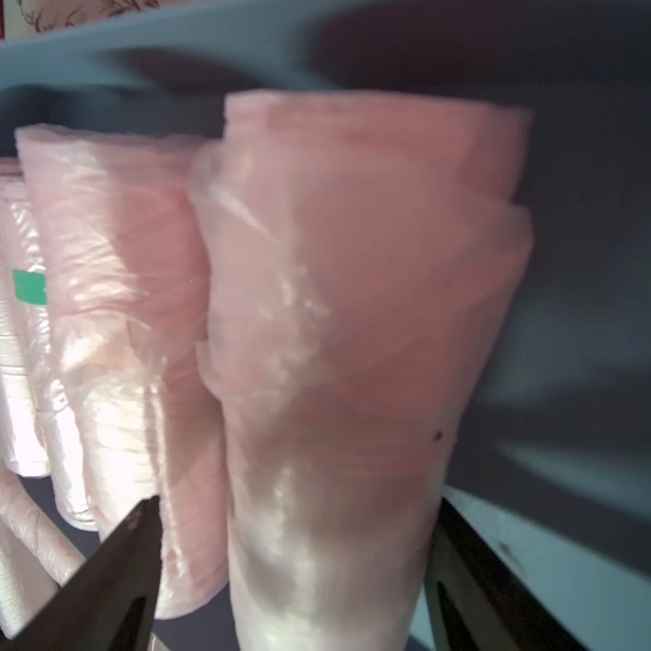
**Question:** I'd like the distance from the camera to the slate-blue storage box at (638, 206).
**Answer:** 6.9 cm, roughly.

**Question:** Up or down relative to the camera picture to get the arm pointing at the slate-blue storage box at (638, 206)?
**Answer:** It's up.

**Question:** The gripper must shift which way to line up with the slate-blue storage box at (638, 206), left or right?
**Answer:** Right!

